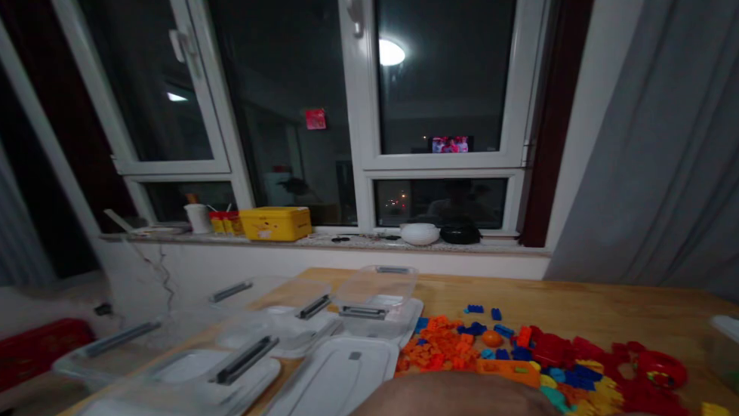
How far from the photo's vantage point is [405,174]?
949mm

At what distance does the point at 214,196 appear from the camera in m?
1.216

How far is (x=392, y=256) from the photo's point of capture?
33.18 inches

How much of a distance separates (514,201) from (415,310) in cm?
61.1

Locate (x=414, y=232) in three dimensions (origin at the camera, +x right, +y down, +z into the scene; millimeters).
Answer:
(157, 116, 828)

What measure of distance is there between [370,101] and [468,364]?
1.036m

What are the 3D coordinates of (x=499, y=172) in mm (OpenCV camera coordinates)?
(463, -169, 833)

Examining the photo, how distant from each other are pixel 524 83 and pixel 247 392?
118.8 cm

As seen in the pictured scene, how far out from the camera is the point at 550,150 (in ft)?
2.183

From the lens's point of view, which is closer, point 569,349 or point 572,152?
point 569,349

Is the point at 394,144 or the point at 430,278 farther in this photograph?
the point at 394,144

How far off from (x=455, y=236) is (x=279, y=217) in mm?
655

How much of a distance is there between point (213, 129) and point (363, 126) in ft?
2.057

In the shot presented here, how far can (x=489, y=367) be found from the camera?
13.12 inches

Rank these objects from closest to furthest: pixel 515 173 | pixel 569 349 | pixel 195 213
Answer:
pixel 569 349 → pixel 515 173 → pixel 195 213

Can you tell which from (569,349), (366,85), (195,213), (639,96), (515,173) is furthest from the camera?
(195,213)

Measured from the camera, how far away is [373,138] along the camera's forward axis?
945 millimetres

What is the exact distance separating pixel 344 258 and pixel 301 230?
0.229 metres

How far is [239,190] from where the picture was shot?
1180 millimetres

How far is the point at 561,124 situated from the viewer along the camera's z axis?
2.128ft

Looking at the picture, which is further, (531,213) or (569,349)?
(531,213)

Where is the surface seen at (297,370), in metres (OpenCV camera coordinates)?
(-0.127, 0.379, 0.401)

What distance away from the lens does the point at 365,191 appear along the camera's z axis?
99.8cm
